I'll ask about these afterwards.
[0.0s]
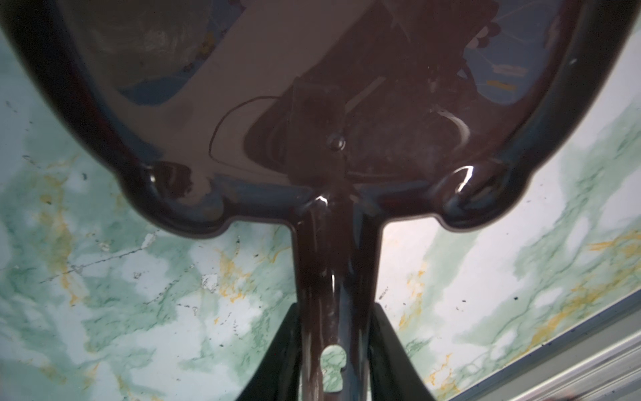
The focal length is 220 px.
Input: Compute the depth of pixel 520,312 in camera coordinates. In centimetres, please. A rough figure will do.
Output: 14 centimetres
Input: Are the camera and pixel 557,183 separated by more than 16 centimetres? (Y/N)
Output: N
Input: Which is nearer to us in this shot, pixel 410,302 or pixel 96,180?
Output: pixel 96,180
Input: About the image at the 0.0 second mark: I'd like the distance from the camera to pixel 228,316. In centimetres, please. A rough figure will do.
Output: 13 centimetres
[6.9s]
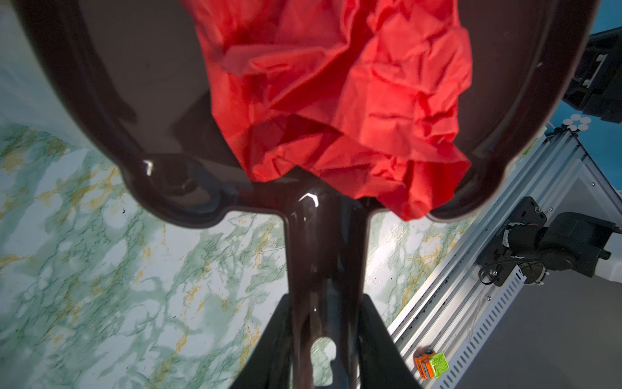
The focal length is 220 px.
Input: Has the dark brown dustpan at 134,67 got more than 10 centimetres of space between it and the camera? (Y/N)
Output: N
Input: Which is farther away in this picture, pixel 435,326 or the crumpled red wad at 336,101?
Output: pixel 435,326
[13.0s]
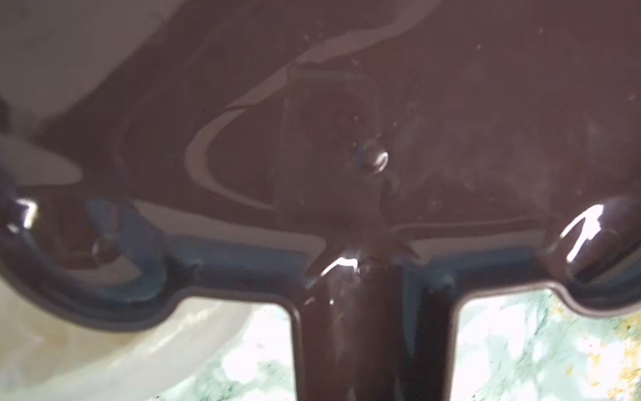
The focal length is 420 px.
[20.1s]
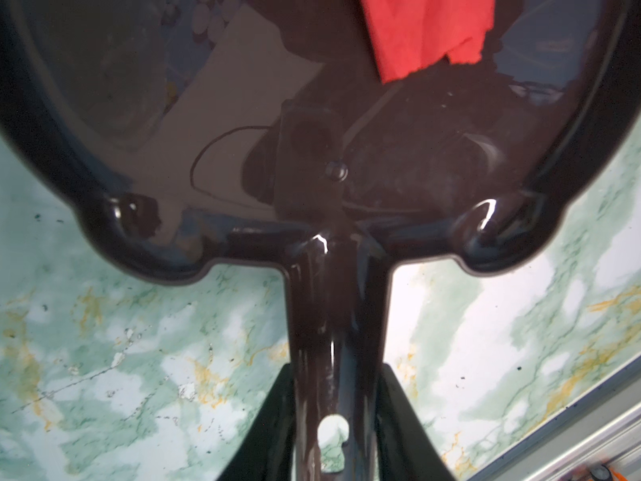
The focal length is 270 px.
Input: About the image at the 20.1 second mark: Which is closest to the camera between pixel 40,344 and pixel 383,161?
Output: pixel 383,161
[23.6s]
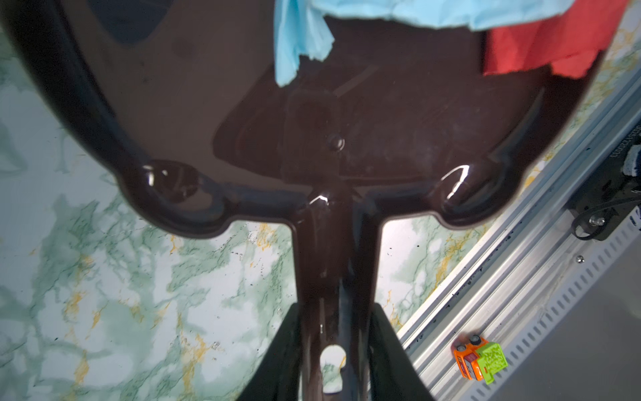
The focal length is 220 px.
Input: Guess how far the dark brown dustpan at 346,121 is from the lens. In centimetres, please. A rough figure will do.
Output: 7 centimetres
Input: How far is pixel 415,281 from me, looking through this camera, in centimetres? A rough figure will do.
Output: 26 centimetres
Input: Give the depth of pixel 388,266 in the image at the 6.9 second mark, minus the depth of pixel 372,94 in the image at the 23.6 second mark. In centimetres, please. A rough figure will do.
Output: 35 centimetres
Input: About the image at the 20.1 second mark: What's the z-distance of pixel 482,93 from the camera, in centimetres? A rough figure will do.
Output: 7 centimetres
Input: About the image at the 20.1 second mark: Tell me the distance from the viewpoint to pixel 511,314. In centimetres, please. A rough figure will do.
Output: 13 centimetres
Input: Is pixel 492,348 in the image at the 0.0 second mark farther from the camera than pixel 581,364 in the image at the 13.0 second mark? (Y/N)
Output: N
